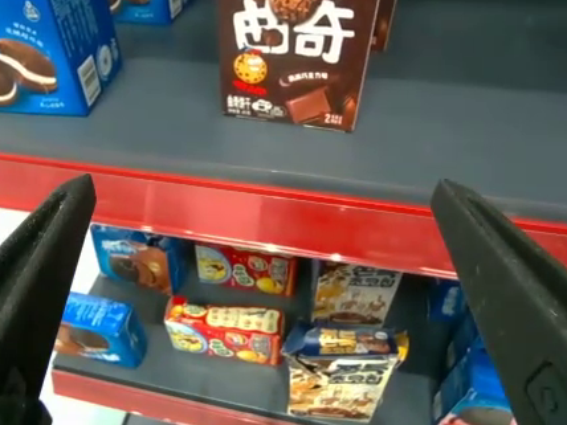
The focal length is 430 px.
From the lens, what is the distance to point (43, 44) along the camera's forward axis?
254mm

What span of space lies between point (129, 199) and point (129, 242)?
0.36m

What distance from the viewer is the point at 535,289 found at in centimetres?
9.4

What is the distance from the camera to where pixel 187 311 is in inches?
21.07

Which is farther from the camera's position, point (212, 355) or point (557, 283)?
point (212, 355)

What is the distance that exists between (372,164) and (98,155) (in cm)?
16.8

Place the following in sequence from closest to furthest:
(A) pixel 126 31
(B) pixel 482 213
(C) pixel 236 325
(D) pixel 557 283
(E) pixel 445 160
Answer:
(D) pixel 557 283 < (B) pixel 482 213 < (E) pixel 445 160 < (A) pixel 126 31 < (C) pixel 236 325

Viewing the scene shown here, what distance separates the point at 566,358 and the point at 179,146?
0.23m

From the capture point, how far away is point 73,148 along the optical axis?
0.26 meters

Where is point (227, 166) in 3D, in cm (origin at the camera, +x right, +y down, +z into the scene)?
(-3.4, -2.7, 25.5)

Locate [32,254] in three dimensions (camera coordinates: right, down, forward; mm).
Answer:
(-57, 10, 92)

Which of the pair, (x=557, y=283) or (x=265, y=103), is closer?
(x=557, y=283)

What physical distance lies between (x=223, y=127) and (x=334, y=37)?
88 millimetres

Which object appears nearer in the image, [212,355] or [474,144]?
[474,144]

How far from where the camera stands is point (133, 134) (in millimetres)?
276

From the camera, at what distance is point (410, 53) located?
1.182ft

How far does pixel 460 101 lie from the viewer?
314mm

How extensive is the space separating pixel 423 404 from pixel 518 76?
0.41 m

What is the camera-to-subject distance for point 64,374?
21.67 inches

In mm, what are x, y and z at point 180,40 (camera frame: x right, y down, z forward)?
(-91, -152, 375)

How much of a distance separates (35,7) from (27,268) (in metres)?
0.22

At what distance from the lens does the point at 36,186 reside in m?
0.27

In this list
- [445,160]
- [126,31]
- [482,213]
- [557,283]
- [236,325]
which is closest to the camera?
[557,283]
